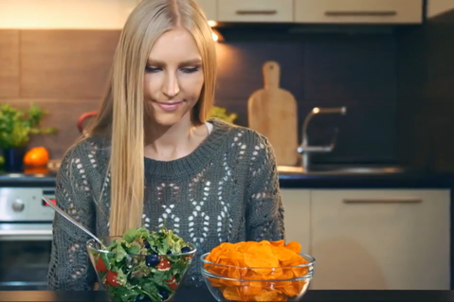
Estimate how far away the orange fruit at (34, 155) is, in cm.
275.8
